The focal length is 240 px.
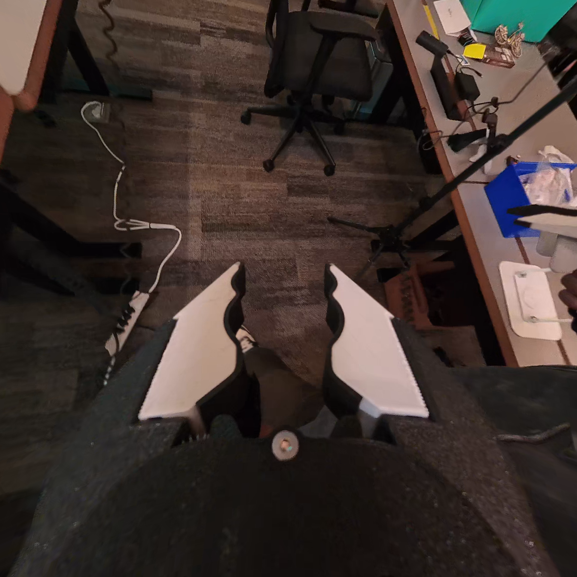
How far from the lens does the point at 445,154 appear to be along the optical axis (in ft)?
2.71

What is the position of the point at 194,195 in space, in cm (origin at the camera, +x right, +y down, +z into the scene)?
(-52.5, -52.0, 135.8)

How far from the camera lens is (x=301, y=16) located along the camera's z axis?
1.17m

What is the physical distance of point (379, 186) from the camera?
1.64 m

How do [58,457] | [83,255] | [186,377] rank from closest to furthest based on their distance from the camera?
[186,377] < [58,457] < [83,255]

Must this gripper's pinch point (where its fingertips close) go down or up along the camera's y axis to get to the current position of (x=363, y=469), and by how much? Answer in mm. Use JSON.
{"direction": "down", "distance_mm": 50}

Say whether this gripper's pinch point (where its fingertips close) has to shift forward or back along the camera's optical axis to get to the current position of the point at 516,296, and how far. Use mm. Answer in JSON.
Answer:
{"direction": "forward", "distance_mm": 551}

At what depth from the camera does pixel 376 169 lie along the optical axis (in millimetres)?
1679

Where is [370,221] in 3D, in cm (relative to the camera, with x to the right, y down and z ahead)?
(52.3, -42.5, 154.0)

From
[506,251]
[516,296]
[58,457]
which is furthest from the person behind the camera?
[58,457]

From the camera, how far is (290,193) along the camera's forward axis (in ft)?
4.88

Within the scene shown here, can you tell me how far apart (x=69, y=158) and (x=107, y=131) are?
9.99 inches

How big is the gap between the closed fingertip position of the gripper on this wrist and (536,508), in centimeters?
22.4

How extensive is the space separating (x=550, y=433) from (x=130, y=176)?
1712 mm

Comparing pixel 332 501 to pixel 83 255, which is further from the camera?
pixel 83 255

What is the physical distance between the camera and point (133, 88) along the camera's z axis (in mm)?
1445

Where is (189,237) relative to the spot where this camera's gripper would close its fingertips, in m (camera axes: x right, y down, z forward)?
(-0.524, -0.257, 1.130)

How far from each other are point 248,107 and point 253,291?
1284 millimetres

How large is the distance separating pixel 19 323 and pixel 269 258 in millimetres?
1128

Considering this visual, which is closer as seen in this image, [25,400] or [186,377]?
[186,377]

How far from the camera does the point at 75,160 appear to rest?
4.208 feet

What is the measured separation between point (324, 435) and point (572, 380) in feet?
0.81

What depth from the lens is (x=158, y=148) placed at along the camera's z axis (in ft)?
4.59

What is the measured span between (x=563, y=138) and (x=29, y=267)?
209.8cm

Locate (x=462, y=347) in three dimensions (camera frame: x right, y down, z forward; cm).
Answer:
(101.2, 34.6, 141.0)

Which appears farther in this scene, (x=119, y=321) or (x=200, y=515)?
(x=119, y=321)

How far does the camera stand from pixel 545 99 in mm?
1056
